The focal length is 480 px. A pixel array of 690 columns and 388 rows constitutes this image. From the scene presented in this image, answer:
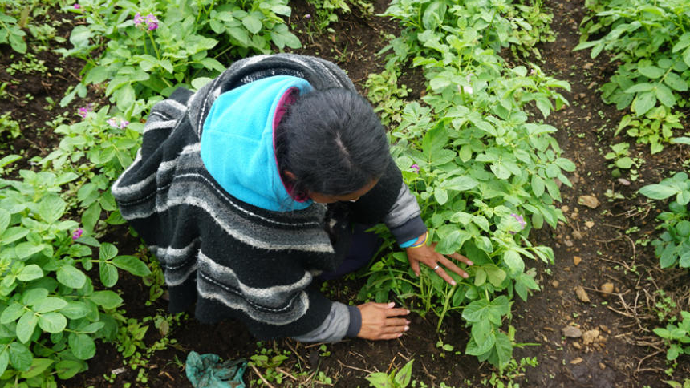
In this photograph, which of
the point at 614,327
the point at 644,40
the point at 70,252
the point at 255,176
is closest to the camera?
the point at 255,176

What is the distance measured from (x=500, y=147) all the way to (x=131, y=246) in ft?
5.74

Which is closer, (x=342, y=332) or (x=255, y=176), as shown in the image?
(x=255, y=176)

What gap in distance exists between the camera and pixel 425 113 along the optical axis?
213 cm

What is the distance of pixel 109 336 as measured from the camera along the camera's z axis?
6.53 ft

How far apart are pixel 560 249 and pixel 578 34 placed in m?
1.58

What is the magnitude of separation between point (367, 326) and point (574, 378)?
897 mm

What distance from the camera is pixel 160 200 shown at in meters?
1.77

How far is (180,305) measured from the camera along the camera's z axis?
1981mm

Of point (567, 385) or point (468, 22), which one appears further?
point (468, 22)

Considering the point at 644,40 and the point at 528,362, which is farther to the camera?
the point at 644,40

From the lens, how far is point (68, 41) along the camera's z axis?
3004 mm

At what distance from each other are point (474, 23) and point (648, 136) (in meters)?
1.08

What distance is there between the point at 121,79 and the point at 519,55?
2293 millimetres

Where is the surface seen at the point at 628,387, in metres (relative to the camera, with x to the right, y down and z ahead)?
(1.18, 0.81, 2.01)

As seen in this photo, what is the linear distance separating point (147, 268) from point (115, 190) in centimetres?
37

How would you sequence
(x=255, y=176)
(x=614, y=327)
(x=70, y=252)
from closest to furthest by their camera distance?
(x=255, y=176), (x=70, y=252), (x=614, y=327)

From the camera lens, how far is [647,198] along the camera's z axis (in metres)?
2.37

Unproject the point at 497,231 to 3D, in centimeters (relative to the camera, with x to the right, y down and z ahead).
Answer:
(55, 13, 175)

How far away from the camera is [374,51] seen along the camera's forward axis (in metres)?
3.15

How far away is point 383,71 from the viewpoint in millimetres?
2968

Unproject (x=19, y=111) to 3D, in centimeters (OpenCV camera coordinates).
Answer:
(-180, -46, 269)

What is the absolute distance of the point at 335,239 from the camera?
191 cm
